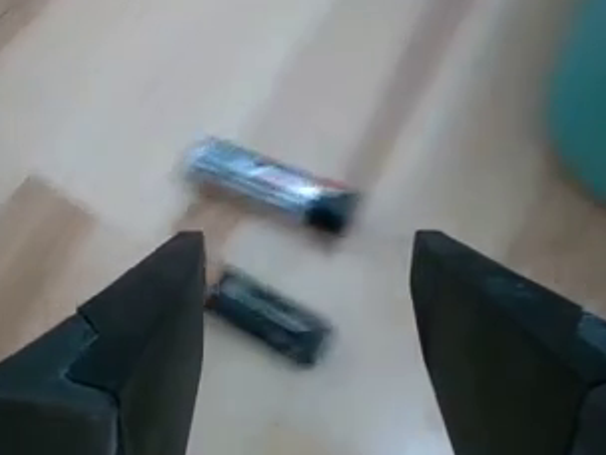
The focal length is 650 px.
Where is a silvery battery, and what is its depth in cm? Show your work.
Pixel: (232, 168)
Edge pixels: (190, 154), (352, 215)
Size in pixels = √((352 - 190)² + (215 - 154)²) = 173 px
Actual size ≈ 4.9 cm
Distance = focal length · actual size / size in pixels = 650 · 4.9 / 173 = 18.4 cm
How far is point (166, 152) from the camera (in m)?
0.192
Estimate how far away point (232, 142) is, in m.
0.196
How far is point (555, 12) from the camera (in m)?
0.231
